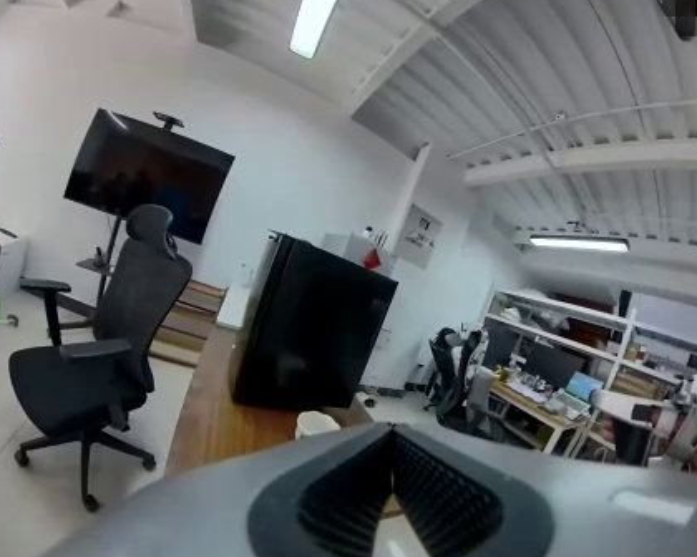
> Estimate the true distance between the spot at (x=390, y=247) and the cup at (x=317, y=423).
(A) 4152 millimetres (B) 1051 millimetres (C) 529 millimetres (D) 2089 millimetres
D
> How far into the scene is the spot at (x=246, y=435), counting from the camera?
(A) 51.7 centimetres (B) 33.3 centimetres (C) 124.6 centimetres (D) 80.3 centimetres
A
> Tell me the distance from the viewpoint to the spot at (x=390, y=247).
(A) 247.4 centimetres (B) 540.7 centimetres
A
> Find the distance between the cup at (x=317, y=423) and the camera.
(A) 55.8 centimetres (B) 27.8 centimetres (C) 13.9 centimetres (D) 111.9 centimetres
A
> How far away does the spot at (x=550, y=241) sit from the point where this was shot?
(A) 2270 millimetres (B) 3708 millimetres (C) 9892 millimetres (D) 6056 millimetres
A
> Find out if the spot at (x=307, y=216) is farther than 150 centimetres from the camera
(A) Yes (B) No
A
